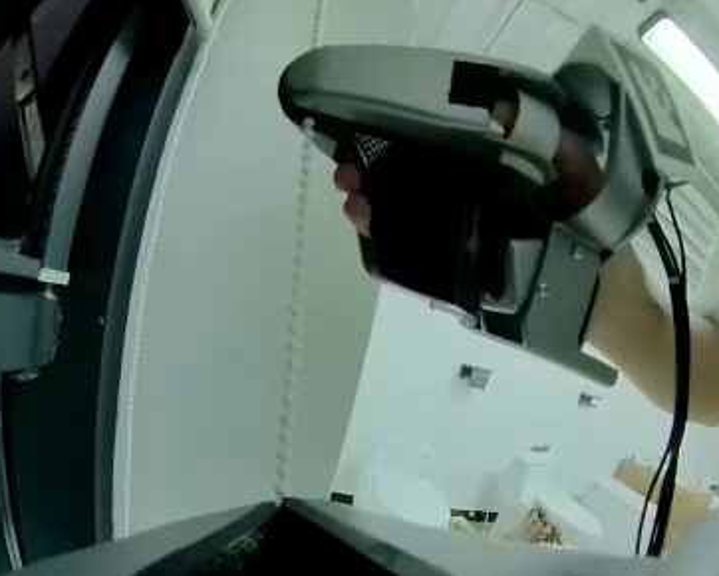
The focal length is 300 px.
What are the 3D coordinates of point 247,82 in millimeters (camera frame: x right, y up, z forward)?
(-99, 217, 278)

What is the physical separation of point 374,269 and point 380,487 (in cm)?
185.6

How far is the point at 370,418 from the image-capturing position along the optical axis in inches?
68.52

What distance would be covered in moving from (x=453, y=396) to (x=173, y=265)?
6.293ft

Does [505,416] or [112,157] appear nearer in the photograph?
[112,157]

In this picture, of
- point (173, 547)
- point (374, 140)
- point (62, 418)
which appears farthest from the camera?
point (62, 418)

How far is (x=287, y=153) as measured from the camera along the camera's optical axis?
0.279 meters

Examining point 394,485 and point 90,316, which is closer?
point 90,316

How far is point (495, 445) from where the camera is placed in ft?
6.047

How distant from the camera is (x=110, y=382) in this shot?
0.625 feet

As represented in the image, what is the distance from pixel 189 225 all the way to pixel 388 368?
1676 millimetres

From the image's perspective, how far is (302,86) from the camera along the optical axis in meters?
0.112

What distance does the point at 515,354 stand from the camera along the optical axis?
6.447 ft

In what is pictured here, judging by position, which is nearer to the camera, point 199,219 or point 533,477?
point 199,219

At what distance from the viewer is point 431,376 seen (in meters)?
1.848

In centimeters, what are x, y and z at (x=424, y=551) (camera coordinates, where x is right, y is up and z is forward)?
(2.1, -6.4, 5.9)

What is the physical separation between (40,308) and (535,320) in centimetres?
32.4

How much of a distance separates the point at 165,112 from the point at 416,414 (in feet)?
6.242

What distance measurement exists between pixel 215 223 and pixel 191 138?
0.095 m

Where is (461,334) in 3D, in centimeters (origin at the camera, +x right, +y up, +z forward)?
(64.5, -27.3, 191.9)

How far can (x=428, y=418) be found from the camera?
71.14 inches

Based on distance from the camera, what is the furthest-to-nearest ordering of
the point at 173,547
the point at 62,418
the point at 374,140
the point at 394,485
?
1. the point at 394,485
2. the point at 62,418
3. the point at 374,140
4. the point at 173,547

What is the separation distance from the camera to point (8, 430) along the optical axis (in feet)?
0.476
